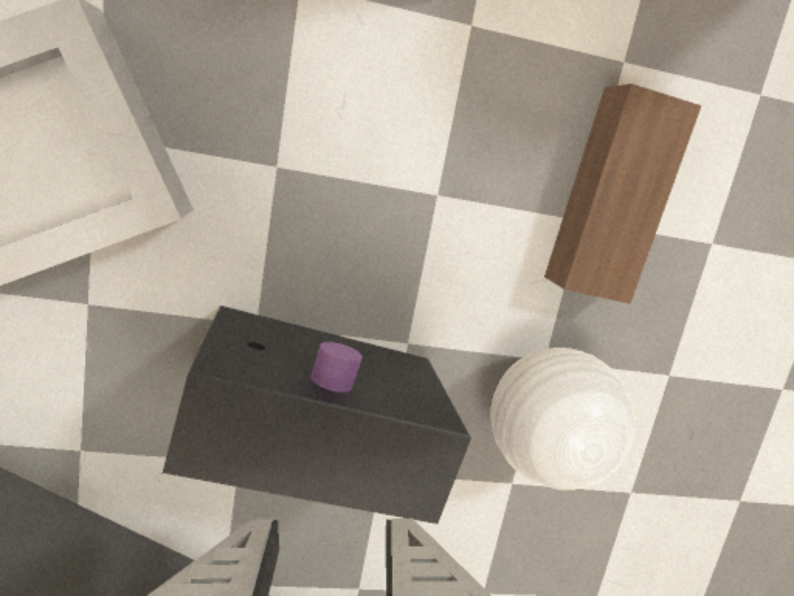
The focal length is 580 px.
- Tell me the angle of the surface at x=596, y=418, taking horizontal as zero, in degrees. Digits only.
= 26
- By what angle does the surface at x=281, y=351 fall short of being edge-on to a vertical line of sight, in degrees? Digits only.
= 0
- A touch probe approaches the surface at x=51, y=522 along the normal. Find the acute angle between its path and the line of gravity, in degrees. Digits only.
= 90
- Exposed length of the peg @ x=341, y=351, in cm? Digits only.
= 0.8
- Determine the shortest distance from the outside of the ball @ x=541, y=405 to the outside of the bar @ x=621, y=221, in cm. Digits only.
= 1.7
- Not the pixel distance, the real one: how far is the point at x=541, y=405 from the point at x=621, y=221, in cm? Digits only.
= 5.9
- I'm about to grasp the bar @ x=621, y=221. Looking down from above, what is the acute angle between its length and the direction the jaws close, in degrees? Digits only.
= 76
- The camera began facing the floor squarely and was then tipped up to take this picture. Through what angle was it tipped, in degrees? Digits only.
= 18
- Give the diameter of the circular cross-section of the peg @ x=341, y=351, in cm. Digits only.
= 1.1
